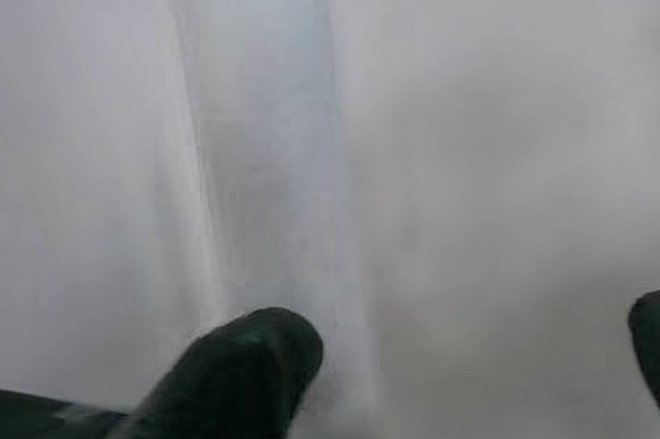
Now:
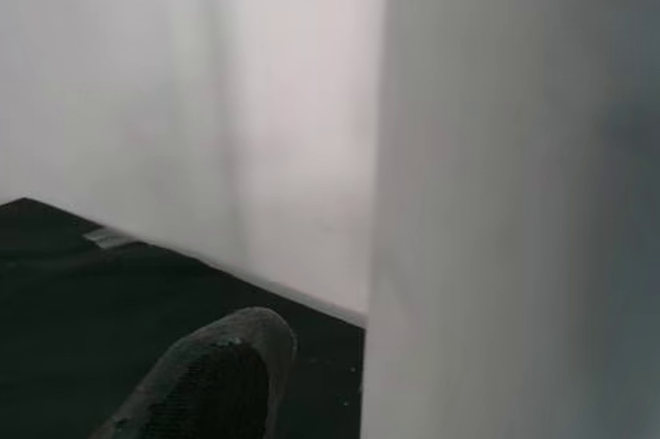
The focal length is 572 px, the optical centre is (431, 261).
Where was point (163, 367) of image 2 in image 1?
on the gripper
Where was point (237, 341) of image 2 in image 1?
on the gripper
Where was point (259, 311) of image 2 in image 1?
on the gripper
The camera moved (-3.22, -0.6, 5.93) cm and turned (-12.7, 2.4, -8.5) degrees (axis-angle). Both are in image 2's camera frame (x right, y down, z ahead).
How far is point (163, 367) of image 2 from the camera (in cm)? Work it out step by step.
Match in image 1: it moves with the camera, so can't triangulate
Depth by eye ≈ 7.6 cm
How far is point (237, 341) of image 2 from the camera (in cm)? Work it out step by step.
Match in image 1: it moves with the camera, so can't triangulate
Depth by eye ≈ 8.1 cm
